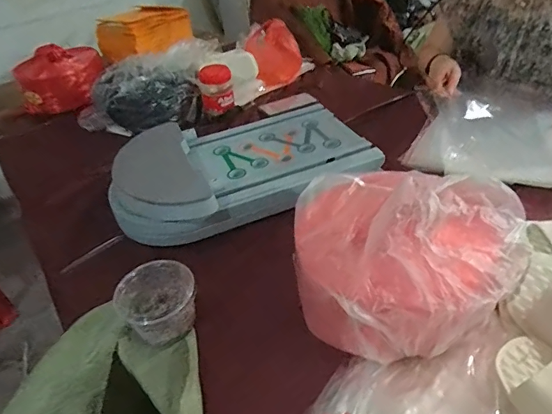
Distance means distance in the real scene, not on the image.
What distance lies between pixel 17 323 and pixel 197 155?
958 millimetres

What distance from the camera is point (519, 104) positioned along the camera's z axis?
1.043 meters

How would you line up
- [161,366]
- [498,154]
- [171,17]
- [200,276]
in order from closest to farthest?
[161,366] < [200,276] < [498,154] < [171,17]

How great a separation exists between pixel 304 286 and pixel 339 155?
39.2cm

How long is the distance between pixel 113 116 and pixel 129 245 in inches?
19.24

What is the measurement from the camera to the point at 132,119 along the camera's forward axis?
1.106m

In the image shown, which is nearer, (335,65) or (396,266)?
(396,266)

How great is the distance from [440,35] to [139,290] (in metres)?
0.975

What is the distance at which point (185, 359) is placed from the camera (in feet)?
1.935

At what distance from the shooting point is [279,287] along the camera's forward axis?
676 mm

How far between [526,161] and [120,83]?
0.961m

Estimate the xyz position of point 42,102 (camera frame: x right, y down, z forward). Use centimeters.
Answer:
(-65.9, -29.4, 122.1)

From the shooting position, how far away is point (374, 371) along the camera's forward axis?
548mm

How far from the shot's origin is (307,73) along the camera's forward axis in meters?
1.368

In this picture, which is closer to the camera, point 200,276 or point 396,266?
point 396,266

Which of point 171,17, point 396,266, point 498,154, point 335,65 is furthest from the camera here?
point 335,65

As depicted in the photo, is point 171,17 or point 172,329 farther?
point 171,17

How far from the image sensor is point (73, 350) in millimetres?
623

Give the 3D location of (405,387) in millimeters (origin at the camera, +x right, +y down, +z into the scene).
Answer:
(156, 217, 519)

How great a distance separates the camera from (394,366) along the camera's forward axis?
1.799 ft

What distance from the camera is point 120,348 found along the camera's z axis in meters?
0.624

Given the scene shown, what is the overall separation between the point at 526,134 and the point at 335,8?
1565mm

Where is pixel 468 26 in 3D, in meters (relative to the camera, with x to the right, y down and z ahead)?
(0.472, -0.443, 1.060)
